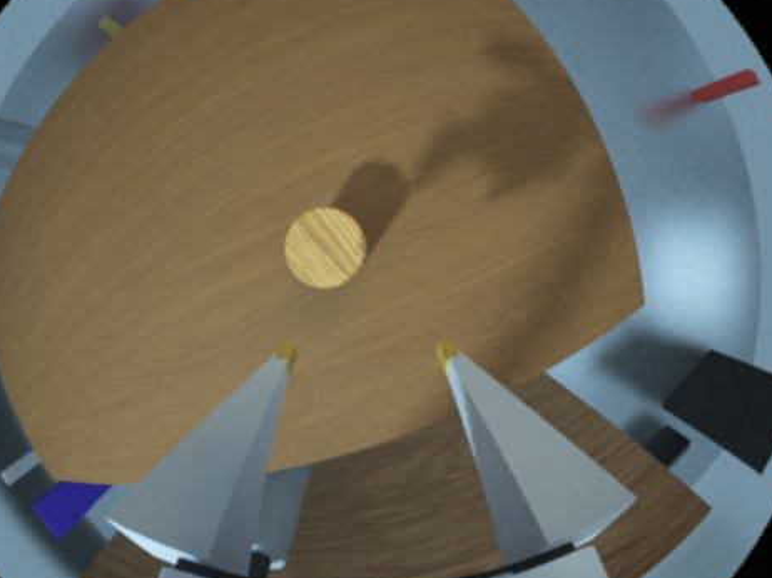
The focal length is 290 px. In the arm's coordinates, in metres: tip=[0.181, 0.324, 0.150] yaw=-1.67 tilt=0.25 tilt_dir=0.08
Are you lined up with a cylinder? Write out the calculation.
Cylinder: pixel (325, 248)
Where the gripper would land: (369, 300)
Error right in the image: about -0.029 m
Error up in the image: about 0.046 m
Image right, in the arm's axes = (cos(yaw), sin(yaw)) = (cos(-1.67), sin(-1.67)) = (-0.099, -0.995)
Image up, in the arm's axes = (-sin(yaw), cos(yaw)) = (0.995, -0.099)
Move = error right * image right + error up * image up = -0.029 * (-0.099, -0.995) + 0.046 * (0.995, -0.099) = (0.049, 0.024) m
Target = tip + move = (0.181, 0.324) + (0.049, 0.024) = (0.230, 0.348) m
Distance to move = sqrt(0.049^2 + 0.024^2) = 0.055 m
Lined up (within 0.02 m)? 0.055 >= 0.02, so no
